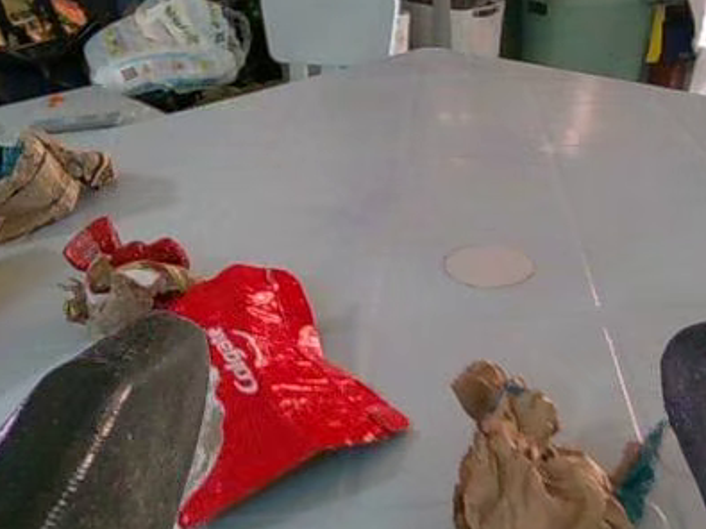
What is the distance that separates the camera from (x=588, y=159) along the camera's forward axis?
0.526 metres

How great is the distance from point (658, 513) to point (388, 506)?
0.300 feet

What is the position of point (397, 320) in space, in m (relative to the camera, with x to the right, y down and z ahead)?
(0.021, 0.027, 0.353)

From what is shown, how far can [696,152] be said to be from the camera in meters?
0.525

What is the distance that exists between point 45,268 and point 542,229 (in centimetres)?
28.8

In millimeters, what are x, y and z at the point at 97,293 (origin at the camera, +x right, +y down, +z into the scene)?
(-113, 13, 326)

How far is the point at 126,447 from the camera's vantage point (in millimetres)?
72

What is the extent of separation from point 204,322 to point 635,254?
0.791ft

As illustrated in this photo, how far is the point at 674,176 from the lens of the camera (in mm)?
492

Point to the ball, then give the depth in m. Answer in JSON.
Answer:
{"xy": [537, 488], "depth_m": 0.205}

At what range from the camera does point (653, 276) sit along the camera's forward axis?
1.252ft

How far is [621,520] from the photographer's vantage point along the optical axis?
0.216 meters

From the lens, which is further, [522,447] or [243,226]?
[243,226]

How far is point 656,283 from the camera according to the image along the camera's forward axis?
37.4 centimetres

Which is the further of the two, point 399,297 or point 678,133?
point 678,133

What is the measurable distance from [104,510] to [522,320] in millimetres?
301

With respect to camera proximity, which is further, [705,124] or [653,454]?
[705,124]

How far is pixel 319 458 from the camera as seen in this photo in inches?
10.59
